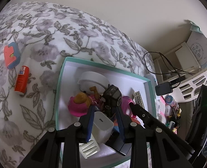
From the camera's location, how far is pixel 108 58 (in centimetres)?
25.3

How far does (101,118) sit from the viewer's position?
0.127m

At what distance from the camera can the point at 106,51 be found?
25.8 cm

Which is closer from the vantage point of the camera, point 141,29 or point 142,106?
point 142,106

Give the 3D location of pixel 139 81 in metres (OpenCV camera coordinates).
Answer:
(0.131, -0.008, 0.294)

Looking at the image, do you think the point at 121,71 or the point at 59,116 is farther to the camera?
the point at 121,71

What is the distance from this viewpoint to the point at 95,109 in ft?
0.463

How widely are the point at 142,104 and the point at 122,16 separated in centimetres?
39.5

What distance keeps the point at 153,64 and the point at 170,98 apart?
234 millimetres

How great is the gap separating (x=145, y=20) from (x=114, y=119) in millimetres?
467

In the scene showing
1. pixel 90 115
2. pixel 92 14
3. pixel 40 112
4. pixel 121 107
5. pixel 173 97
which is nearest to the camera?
pixel 90 115

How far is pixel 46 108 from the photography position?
0.421ft

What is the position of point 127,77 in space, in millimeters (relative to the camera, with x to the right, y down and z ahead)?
(74, -20, 255)

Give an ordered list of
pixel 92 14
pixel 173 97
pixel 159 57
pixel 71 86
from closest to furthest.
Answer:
1. pixel 71 86
2. pixel 92 14
3. pixel 173 97
4. pixel 159 57

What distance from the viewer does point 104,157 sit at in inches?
5.64

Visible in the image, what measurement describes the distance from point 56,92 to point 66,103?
0.098 ft

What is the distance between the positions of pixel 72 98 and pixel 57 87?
0.031m

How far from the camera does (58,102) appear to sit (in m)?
0.142

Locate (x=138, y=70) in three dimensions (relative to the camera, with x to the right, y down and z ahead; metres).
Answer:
(0.139, -0.055, 0.318)

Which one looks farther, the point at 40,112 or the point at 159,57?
the point at 159,57

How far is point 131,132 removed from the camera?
6.7 centimetres

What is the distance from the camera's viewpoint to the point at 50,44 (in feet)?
0.550

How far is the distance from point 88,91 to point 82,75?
0.034 meters
